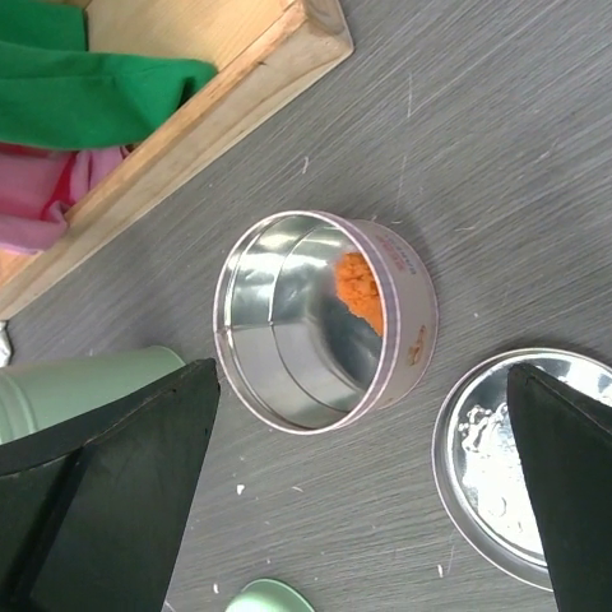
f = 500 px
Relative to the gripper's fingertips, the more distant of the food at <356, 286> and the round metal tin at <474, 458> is the round metal tin.
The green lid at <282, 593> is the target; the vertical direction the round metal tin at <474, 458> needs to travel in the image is down.
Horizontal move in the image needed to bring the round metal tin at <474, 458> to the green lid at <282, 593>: left.
